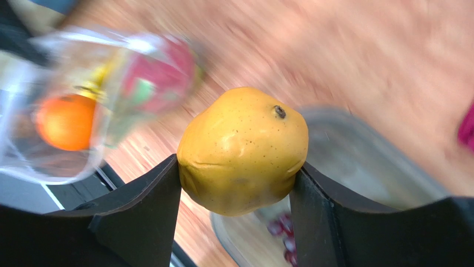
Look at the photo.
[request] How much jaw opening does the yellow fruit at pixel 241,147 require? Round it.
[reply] 0.06 m
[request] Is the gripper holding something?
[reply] Yes, the gripper is holding a yellow-orange fruit.
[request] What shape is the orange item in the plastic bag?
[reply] The orange item in the bag is round.
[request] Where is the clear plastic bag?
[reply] The clear plastic bag is to the left of the item between the gripper's fingers.
